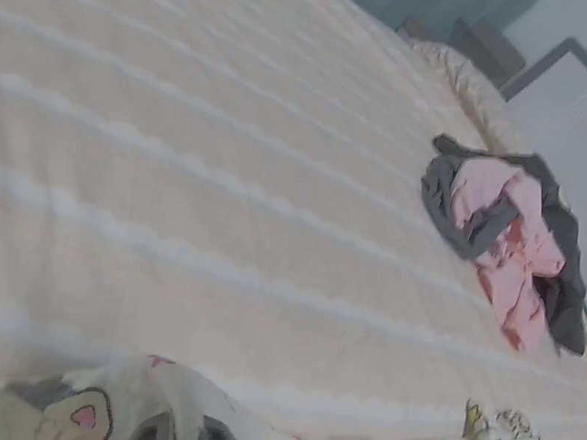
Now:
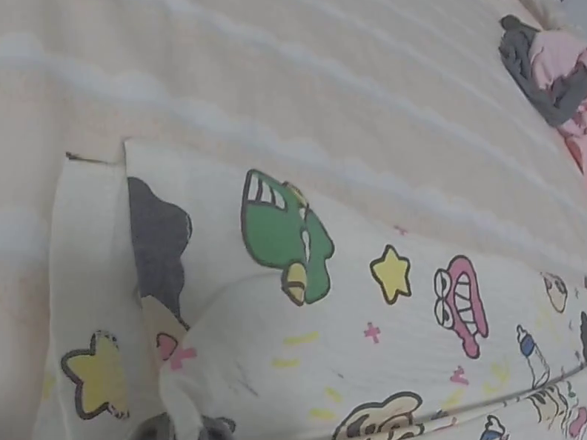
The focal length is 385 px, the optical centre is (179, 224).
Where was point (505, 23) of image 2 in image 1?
[437, 143]
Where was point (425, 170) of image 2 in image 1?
[287, 367]
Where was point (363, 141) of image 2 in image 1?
[223, 349]
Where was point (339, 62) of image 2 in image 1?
[221, 255]
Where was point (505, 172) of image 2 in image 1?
[390, 339]
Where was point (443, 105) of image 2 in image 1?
[332, 279]
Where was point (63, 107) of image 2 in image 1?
out of view
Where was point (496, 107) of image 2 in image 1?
[400, 261]
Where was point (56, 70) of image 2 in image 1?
out of view
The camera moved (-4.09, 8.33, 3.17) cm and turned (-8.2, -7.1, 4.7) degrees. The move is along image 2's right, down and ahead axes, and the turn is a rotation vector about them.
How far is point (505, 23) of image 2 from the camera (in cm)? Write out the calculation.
In image 1: (437, 143)
Lens distortion: too large to triangulate
Estimated depth ≈ 50.4 cm
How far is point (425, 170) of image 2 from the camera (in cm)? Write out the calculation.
In image 1: (287, 367)
Lens distortion: too large to triangulate
Estimated depth ≈ 20.4 cm
